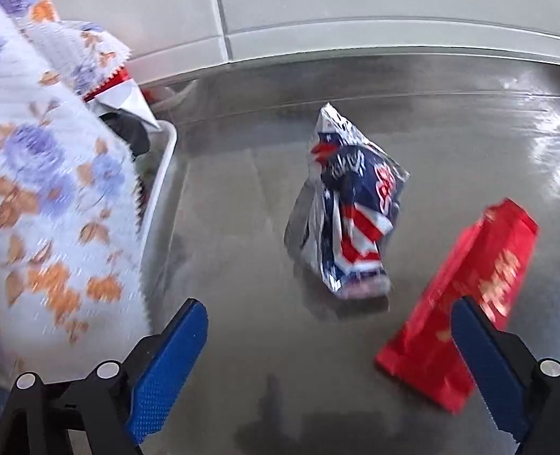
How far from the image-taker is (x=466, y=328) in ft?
0.302

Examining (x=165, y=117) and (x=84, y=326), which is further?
(x=165, y=117)

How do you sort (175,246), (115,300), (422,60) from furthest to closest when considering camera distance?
1. (422,60)
2. (175,246)
3. (115,300)

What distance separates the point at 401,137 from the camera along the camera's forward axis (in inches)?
10.37

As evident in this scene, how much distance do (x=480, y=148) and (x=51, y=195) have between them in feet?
1.050

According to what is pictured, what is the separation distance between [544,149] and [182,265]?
33.1cm

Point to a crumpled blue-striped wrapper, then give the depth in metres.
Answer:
[353, 202], 0.158 metres

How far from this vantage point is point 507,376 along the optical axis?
6.2cm

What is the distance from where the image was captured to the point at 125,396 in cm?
7.0

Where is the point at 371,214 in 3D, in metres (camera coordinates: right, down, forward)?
(0.046, -0.007, 0.160)

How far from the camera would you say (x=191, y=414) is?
0.160 meters

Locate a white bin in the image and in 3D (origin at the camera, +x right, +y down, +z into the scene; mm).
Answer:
(160,175), at (-95, -40, 246)

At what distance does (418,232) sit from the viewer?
8.11 inches

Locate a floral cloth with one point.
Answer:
(0, 159)

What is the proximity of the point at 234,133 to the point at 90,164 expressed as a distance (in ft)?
0.505

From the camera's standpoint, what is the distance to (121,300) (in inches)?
7.08

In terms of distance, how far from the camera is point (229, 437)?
0.493ft

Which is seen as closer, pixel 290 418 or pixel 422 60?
pixel 290 418

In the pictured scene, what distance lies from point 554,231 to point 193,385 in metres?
0.268

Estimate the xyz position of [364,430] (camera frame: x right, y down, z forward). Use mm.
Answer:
(39, 106, 142)
